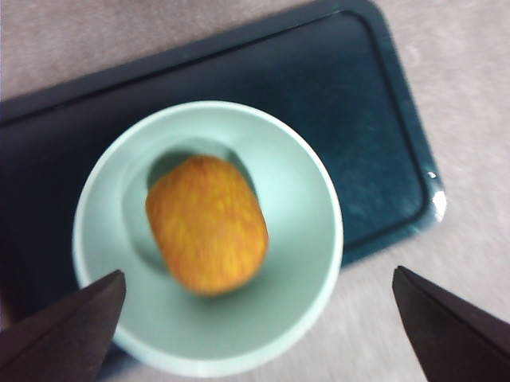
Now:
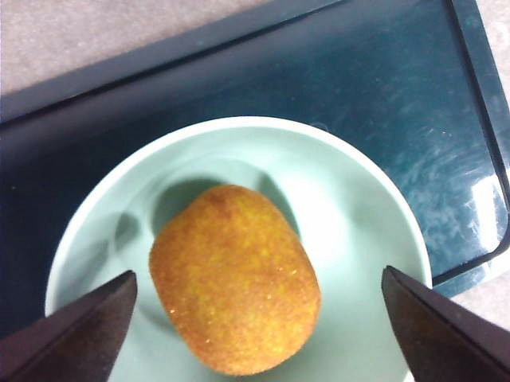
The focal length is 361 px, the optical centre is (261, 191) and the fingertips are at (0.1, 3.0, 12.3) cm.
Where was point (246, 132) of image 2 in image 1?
[219, 113]
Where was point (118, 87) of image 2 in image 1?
[123, 86]
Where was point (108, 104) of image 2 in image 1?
[116, 99]
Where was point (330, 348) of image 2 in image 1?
[272, 279]
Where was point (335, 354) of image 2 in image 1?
[276, 283]
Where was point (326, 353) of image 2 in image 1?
[269, 282]
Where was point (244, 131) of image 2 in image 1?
[216, 115]
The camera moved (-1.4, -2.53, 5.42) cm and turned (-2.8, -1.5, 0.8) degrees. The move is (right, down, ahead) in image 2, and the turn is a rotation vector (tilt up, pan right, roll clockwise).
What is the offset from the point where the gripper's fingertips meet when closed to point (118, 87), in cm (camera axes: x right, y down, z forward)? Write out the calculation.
Same point in image 1: (123, 86)
Lens distortion: small
Without the rotation = (123, 86) rotated by (2.8, 1.5, -0.8) degrees = (130, 70)
Disparity in y = 70 - 87 = -17 px
Pixels from centre = 70 - 191 = -121 px
Depth = (focal length × move down - pixels from centre × move ahead) / disparity = (361 × (-2.53) - (-121) × 5.42) / (-17) = (-913.33 - (-655.82)) / (-17) = -257.51 / (-17) = 15.1 cm
Right of the camera = (x - centre x) × depth / focal length = (118 - 261) × 15.1 / 361 = -6.0 cm
Down from the camera = (y - centre y) × depth / focal length = (87 - 191) × 15.1 / 361 = -4.4 cm
From the fingertips = (right, down, depth) - fingertips = (-6.0, -4.4, 15.1) - (0.1, 3.0, 12.3) = (-6.1, -7.4, 2.8) cm
Would the fingertips close on that exact spot? no
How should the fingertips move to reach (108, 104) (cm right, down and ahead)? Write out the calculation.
Same point in image 1: (116, 99)
Lens distortion: small
Without the rotation = (116, 99) rotated by (2.8, 1.5, -0.8) degrees = (124, 83)
Disparity in y = 83 - 104 = -21 px
Pixels from centre = 83 - 191 = -108 px
Depth = (focal length × move down - pixels from centre × move ahead) / disparity = (361 × (-2.53) - (-108) × 5.42) / (-21) = (-913.33 - (-585.36)) / (-21) = -327.97 / (-21) = 15.6 cm
Right of the camera = (x - centre x) × depth / focal length = (108 - 261) × 15.6 / 361 = -6.6 cm
Down from the camera = (y - centre y) × depth / focal length = (104 - 191) × 15.6 / 361 = -3.8 cm
From the fingertips = (right, down, depth) - fingertips = (-6.6, -3.8, 15.6) - (0.1, 3.0, 12.3) = (-6.7, -6.8, 3.3) cm
Would the fingertips close on that exact spot? no
